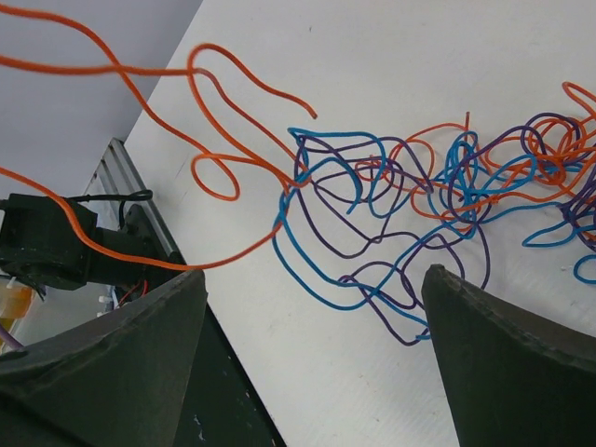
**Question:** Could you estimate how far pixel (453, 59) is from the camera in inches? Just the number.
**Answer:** 10.8

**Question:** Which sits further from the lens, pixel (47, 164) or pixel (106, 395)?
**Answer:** pixel (47, 164)

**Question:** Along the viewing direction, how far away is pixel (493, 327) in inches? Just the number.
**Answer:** 3.5

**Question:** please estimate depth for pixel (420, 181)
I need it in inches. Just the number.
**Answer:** 10.5

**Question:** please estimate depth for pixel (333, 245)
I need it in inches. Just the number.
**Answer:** 12.0

